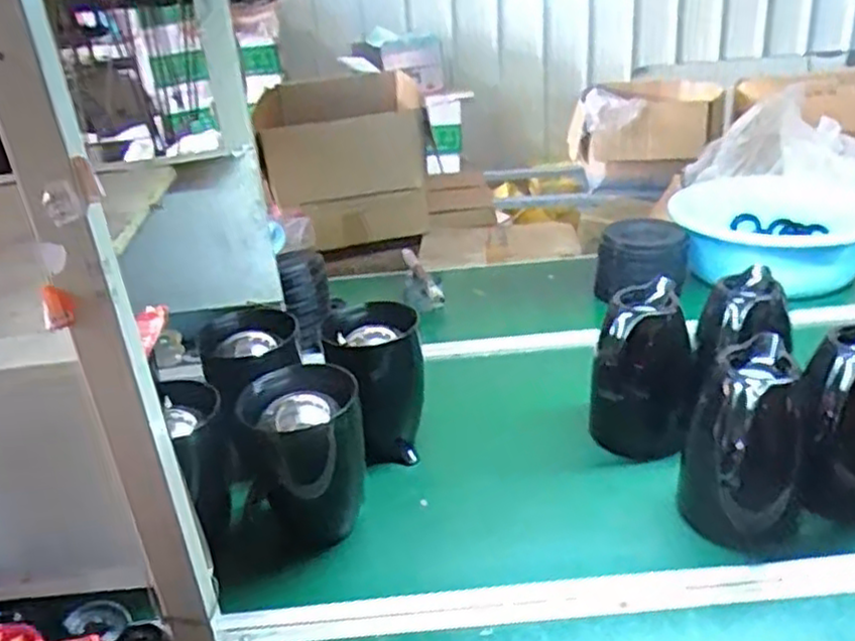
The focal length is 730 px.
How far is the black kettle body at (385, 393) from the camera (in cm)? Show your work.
Endpoints: (365, 302), (389, 463)
Physical size ≈ 21.4 cm
Apparent size = √((389 − 365)² + (463 − 302)²) = 163 px
Depth = focal length × physical size ÷ apparent size = 730 × 21.4 ÷ 163 = 95.8 cm
